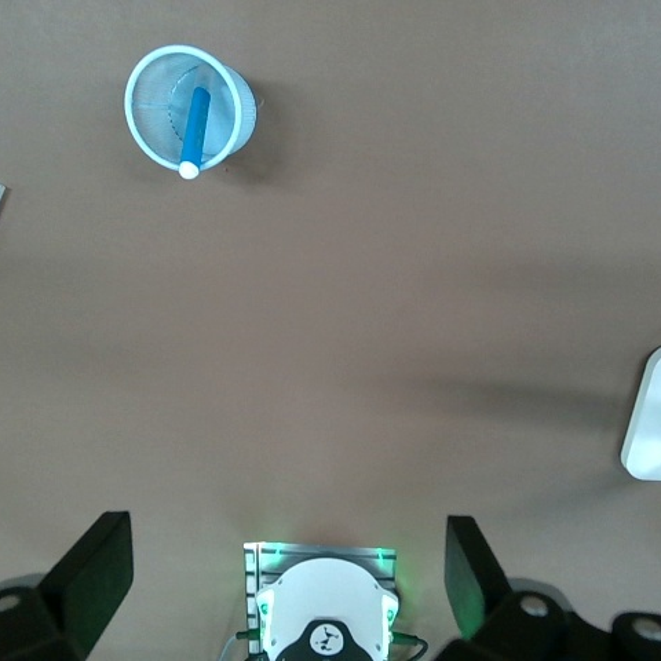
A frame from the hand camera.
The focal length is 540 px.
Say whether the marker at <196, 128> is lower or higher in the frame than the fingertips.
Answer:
higher
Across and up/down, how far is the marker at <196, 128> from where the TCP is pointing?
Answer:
9.2 cm to the left and 19.0 cm up
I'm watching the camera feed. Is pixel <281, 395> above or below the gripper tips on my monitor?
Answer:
above
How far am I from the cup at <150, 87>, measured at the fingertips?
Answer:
approx. 39.5 cm
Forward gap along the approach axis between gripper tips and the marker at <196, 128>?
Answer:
approx. 28.2 cm
